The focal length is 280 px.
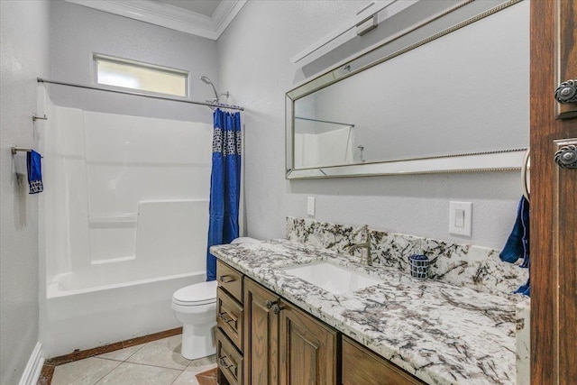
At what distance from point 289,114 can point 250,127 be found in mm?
715

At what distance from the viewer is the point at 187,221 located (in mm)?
2973

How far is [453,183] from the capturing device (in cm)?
106

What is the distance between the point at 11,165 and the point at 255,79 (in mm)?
1742

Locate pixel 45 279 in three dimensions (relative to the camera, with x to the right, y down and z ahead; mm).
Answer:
(-1785, 642, 2090)

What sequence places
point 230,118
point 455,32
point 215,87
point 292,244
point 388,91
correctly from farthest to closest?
1. point 215,87
2. point 230,118
3. point 292,244
4. point 388,91
5. point 455,32

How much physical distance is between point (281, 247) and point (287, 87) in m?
1.14

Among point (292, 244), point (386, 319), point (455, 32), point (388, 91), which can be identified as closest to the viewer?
point (386, 319)

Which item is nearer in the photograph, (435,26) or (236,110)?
(435,26)

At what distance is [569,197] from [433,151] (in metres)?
0.76

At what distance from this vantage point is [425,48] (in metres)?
1.15

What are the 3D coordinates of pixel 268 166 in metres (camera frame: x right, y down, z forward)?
(-0.17, -0.22, 2.34)

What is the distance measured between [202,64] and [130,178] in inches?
60.2

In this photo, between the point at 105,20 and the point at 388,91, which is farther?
the point at 105,20

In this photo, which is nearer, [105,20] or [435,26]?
[435,26]

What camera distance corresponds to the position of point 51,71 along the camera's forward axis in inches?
102

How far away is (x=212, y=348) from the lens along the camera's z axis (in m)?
2.14

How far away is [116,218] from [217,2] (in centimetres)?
238

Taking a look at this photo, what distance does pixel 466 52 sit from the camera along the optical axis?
40.0 inches

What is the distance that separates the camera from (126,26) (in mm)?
2898

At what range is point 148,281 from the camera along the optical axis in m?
2.42

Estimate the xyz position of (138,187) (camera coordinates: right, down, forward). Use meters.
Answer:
(-1.53, -0.05, 2.90)

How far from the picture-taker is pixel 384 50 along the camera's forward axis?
1.31 metres
